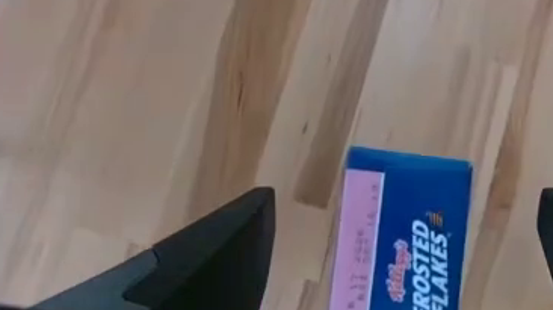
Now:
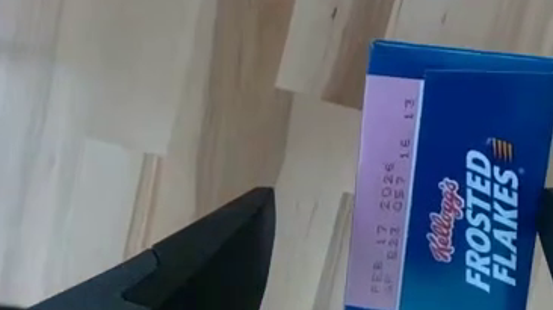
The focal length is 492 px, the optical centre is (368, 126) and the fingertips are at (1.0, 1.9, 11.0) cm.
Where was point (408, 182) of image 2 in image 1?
[373, 243]
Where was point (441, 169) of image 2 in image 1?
[395, 234]
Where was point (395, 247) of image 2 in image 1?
[363, 290]
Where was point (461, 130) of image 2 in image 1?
[409, 206]
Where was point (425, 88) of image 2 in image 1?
[385, 178]
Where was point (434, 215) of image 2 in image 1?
[391, 266]
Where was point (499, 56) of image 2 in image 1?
[433, 159]
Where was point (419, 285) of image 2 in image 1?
out of view
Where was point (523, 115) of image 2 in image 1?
[448, 196]
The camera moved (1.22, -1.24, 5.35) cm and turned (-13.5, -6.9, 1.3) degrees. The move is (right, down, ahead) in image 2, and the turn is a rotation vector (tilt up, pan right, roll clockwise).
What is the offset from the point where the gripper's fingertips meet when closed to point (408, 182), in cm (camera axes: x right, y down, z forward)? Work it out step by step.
Match in image 1: (373, 243)
Lens distortion: small
Without the rotation = (373, 243) rotated by (13.5, 6.9, -1.3) degrees = (433, 124)
Parallax in y = 124 - 182 = -58 px
Pixels from centre = 124 - 126 = -2 px
Depth = (focal length · move down - pixels from centre · move ahead) / parallax = (492 · (-1.24) - (-2) · 5.35) / (-58) = (-610.08 - (-10.7)) / (-58) = -599.38 / (-58) = 10.3 cm
Right of the camera = (x - centre x) · depth / focal length = (408 - 368) · 10.3 / 492 = 0.8 cm
Down from the camera = (y - centre y) · depth / focal length = (182 - 126) · 10.3 / 492 = 1.2 cm
From the fingertips = (right, down, depth) - fingertips = (0.8, 1.2, 10.3) - (1.0, 1.9, 11.0) = (-0.2, -0.7, -0.7) cm
Between the fingers? yes
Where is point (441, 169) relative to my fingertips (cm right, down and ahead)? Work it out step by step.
Match in image 1: (395, 234)
Lens distortion: small
Without the rotation = (395, 234) rotated by (13.5, 6.9, -1.3) degrees = (455, 116)
Parallax in y = 116 - 169 = -53 px
Pixels from centre = 116 - 126 = -10 px
Depth = (focal length · move down - pixels from centre · move ahead) / parallax = (492 · (-1.24) - (-10) · 5.35) / (-53) = (-610.08 - (-53.5)) / (-53) = -556.58 / (-53) = 10.5 cm
Right of the camera = (x - centre x) · depth / focal length = (441 - 368) · 10.5 / 492 = 1.6 cm
Down from the camera = (y - centre y) · depth / focal length = (169 - 126) · 10.5 / 492 = 0.9 cm
From the fingertips = (right, down, depth) - fingertips = (1.6, 0.9, 10.5) - (1.0, 1.9, 11.0) = (0.6, -1.0, -0.5) cm
Between the fingers? maybe
